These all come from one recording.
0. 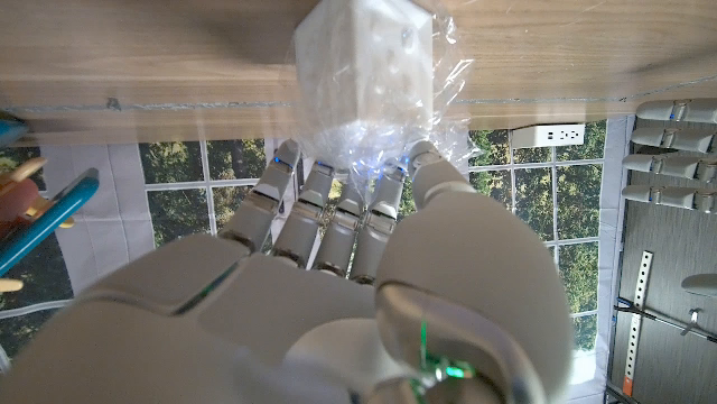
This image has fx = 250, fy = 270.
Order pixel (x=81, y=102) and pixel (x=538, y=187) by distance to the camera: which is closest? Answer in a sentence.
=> When pixel (x=81, y=102) and pixel (x=538, y=187) are compared by distance to the camera, the closer is pixel (x=81, y=102).
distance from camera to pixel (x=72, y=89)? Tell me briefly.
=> Pixel (x=72, y=89) has a depth from the camera of 19.6 centimetres.
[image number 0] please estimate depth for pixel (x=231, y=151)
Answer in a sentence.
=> The estimated depth of pixel (x=231, y=151) from the camera is 51.2 centimetres.
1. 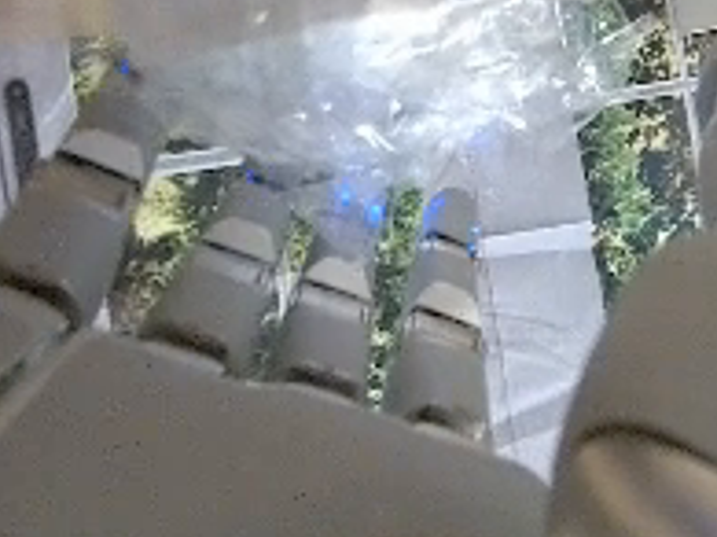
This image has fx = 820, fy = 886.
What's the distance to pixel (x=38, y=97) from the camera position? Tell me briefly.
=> The camera is separated from pixel (x=38, y=97) by 52.4 centimetres.
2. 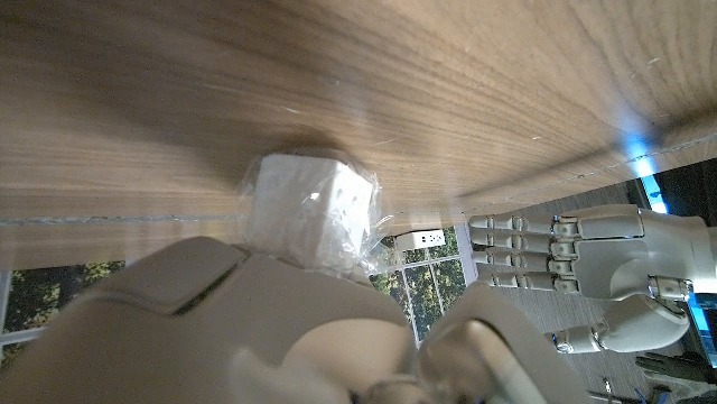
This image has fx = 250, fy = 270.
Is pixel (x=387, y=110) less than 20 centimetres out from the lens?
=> yep
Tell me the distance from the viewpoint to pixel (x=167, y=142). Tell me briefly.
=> The distance between the lens and pixel (x=167, y=142) is 7.5 centimetres.
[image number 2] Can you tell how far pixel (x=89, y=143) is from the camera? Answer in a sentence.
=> Seen from the camera, pixel (x=89, y=143) lies at a depth of 6.9 centimetres.
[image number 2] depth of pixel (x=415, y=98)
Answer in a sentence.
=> As far as I can tell, pixel (x=415, y=98) is 7.7 centimetres from the camera.
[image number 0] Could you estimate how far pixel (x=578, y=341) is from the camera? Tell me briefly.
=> The distance between the lens and pixel (x=578, y=341) is 72.0 centimetres.
